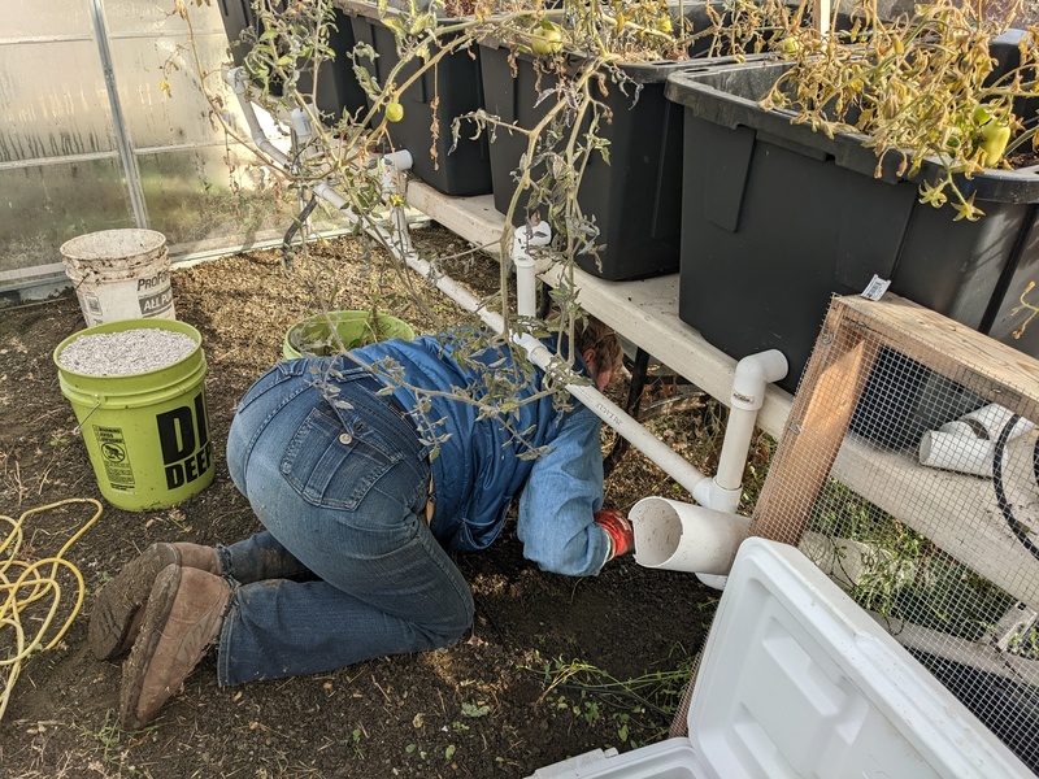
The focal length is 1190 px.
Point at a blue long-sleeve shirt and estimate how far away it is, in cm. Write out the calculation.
Position in the image: (499, 461)
Opposite edges: (398, 342), (600, 568)
Apparent size = sqrt((600 - 398)**2 + (568 - 342)**2) = 303 px
Real size ~ 53.2 cm
Distance from the camera = focal length * real size / apparent size = 1190 * 53.2 / 303 = 208.9 cm
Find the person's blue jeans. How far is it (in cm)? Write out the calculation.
Position in the image: (331, 532)
Opposite edges: (316, 361), (344, 665)
Apparent size = sqrt((344 - 316)**2 + (665 - 361)**2) = 305 px
Real size ~ 52.5 cm
Distance from the camera = focal length * real size / apparent size = 1190 * 52.5 / 305 = 204.8 cm
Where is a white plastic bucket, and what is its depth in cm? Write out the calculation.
Position in the image: (120, 274)
Opposite edges: (61, 255), (172, 292)
Apparent size = sqrt((172 - 61)**2 + (292 - 255)**2) = 117 px
Real size ~ 33.0 cm
Distance from the camera = focal length * real size / apparent size = 1190 * 33.0 / 117 = 335.6 cm
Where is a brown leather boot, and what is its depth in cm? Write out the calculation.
Position in the image: (170, 639)
Opposite edges: (126, 727), (205, 571)
Apparent size = sqrt((205 - 126)**2 + (727 - 571)**2) = 175 px
Real size ~ 30.0 cm
Distance from the camera = focal length * real size / apparent size = 1190 * 30.0 / 175 = 204.0 cm
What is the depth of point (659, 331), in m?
1.732
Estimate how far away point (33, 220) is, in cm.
374.2
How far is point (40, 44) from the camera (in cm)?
350.4
